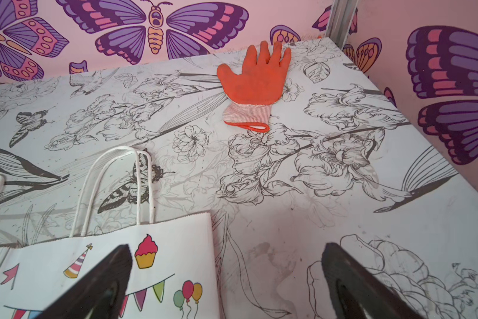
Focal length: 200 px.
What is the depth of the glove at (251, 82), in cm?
35.8
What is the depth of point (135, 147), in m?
0.287
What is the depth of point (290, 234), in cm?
18.8
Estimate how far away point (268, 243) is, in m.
0.186
